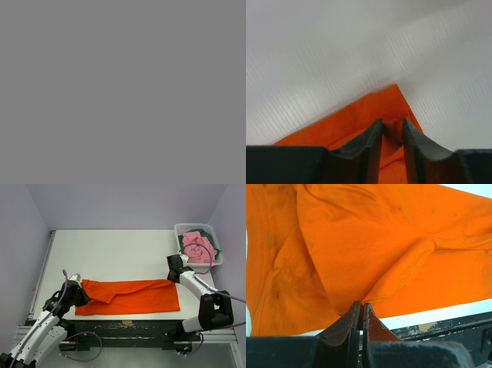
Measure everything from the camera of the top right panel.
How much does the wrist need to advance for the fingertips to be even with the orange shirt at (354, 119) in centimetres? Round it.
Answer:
About 3 centimeters along the axis.
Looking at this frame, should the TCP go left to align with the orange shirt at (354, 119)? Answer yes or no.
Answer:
Yes
